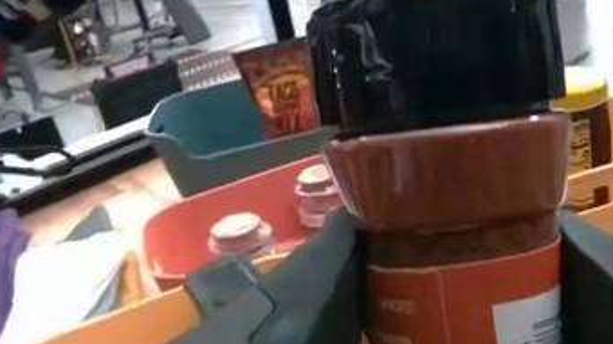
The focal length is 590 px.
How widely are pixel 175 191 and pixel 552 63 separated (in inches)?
22.27

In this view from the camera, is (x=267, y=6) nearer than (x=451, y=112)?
No

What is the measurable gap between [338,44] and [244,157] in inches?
17.68

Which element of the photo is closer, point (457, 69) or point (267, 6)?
point (457, 69)

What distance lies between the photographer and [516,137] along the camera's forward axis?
7.9cm

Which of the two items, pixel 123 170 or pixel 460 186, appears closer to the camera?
pixel 460 186

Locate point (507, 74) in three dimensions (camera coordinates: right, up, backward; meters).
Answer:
(0.029, 0.014, -0.080)

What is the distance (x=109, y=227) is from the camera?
496mm

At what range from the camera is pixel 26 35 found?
352mm

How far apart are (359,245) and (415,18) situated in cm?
3.5

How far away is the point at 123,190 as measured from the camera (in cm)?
65.9

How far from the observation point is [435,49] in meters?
0.08

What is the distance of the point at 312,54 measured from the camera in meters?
0.10

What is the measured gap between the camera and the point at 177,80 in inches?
155.79

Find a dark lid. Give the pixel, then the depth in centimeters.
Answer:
(440, 56), 8.1 centimeters

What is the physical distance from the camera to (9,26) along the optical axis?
34.8cm

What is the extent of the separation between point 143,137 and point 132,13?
5.08 meters

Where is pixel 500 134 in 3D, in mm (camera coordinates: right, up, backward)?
(27, 5, -79)

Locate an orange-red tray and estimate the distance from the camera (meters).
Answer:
[181,235], 0.424 meters
